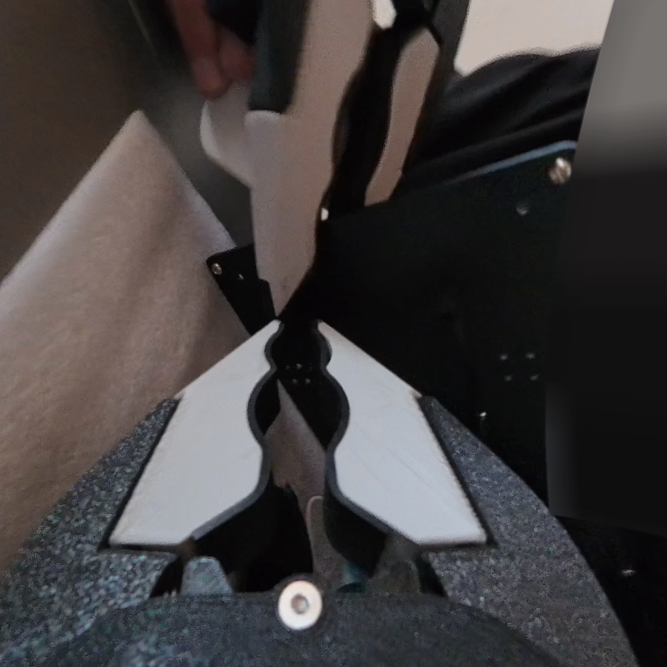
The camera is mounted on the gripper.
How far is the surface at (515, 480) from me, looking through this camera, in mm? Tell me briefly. Looking through the camera, the surface at (515, 480) is about 75 millimeters away.
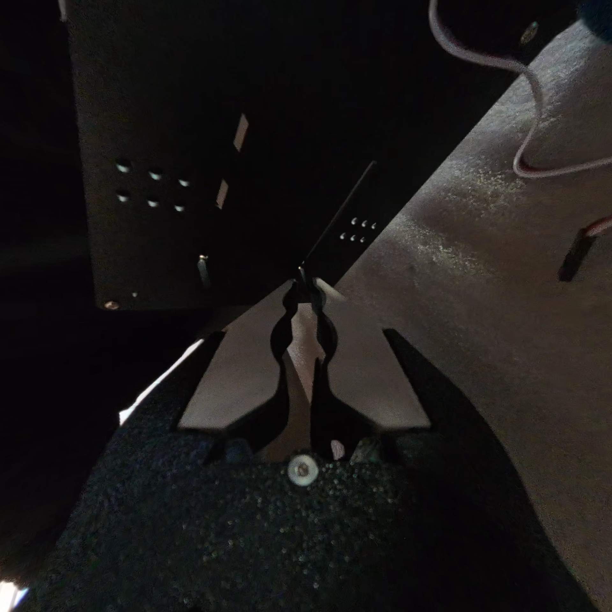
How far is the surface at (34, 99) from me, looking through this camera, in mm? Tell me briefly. Looking through the camera, the surface at (34, 99) is about 144 millimeters away.
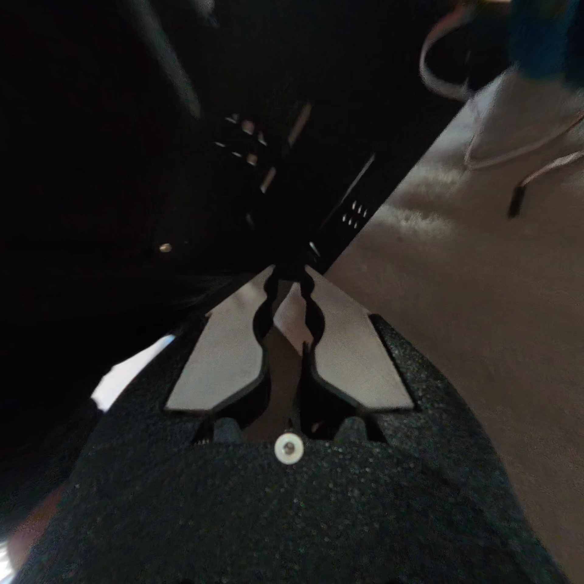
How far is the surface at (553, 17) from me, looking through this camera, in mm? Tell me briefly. Looking through the camera, the surface at (553, 17) is about 77 millimeters away.
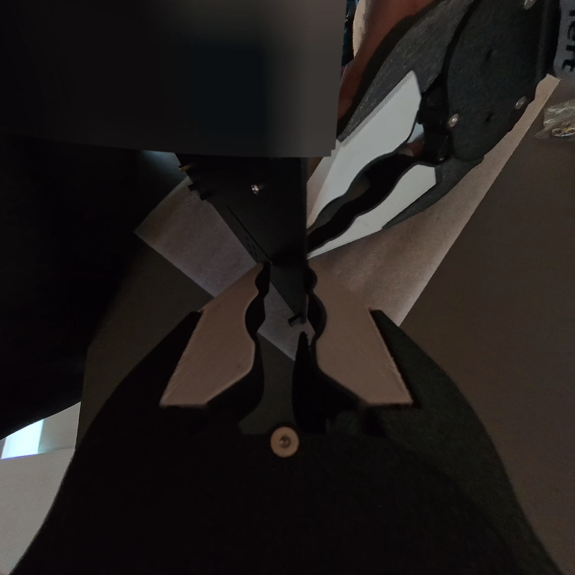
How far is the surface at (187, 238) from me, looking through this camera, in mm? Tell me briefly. Looking through the camera, the surface at (187, 238) is about 242 millimeters away.
